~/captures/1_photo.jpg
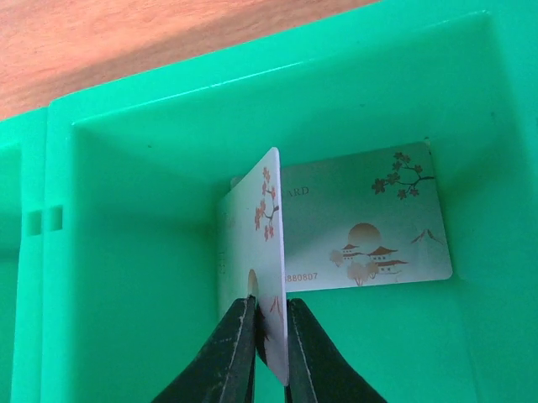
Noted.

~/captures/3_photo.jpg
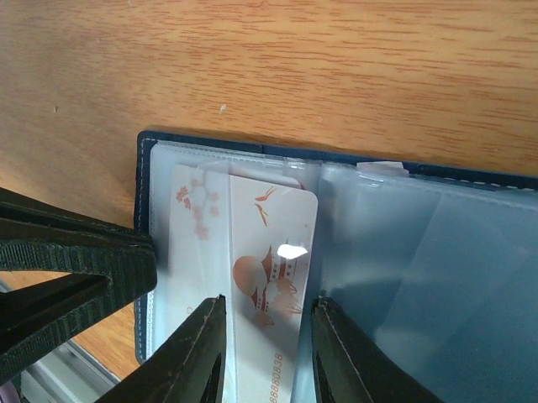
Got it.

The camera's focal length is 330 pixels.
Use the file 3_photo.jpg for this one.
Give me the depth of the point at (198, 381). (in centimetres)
7.4
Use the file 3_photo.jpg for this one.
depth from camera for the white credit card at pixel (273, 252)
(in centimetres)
9.7
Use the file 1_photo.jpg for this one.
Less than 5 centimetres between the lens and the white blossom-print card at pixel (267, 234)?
No
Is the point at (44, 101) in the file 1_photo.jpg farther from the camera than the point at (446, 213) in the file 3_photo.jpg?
Yes
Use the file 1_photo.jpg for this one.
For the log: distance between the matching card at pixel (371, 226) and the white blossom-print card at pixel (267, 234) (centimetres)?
5.7
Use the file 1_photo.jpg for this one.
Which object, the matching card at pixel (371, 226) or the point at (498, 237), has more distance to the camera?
matching card at pixel (371, 226)
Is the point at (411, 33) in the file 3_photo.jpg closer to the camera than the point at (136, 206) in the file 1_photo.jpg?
Yes
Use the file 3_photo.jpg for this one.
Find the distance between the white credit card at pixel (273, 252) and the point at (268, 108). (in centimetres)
4.4
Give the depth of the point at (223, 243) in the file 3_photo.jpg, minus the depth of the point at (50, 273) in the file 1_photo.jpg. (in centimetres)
2.2
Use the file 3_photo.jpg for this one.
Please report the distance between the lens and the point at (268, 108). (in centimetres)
10.2
